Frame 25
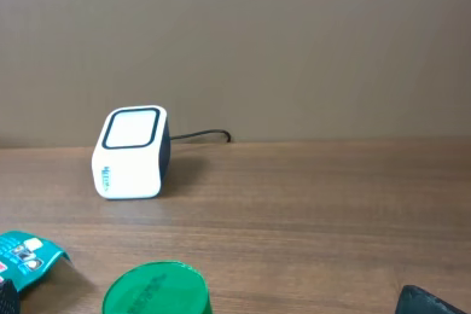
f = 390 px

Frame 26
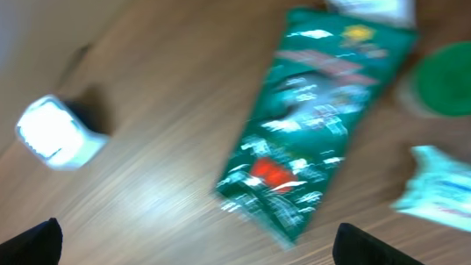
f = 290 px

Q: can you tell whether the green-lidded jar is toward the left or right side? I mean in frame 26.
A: right
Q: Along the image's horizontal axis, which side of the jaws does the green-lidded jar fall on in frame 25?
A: left
